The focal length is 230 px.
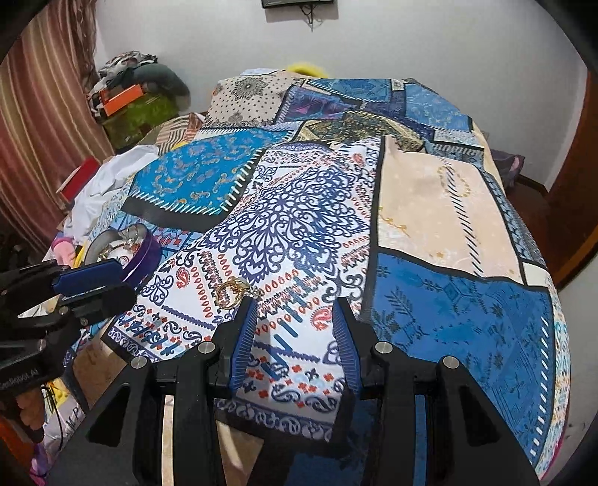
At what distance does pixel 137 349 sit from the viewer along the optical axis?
118mm

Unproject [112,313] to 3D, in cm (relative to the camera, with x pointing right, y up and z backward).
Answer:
(-10.5, -3.9, -10.1)

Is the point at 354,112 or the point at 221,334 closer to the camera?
the point at 221,334

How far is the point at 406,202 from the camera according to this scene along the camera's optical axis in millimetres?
208

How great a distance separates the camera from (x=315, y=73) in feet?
3.649

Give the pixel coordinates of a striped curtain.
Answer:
[37, 123]

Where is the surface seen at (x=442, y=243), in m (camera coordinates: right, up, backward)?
(0.133, 0.003, -0.172)

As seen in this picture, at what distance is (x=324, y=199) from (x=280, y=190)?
4.0cm

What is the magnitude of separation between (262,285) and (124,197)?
1.115ft

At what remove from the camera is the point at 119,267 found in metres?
0.132

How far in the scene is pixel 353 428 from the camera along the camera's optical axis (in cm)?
7.7

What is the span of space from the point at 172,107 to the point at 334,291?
1.908 meters

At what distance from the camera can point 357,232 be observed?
17.5 cm

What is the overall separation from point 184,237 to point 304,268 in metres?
0.158

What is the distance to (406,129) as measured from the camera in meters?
0.384

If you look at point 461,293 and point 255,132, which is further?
point 255,132

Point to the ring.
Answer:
[229,294]

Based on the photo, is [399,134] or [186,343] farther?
[399,134]

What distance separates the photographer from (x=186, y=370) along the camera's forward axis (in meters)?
0.064
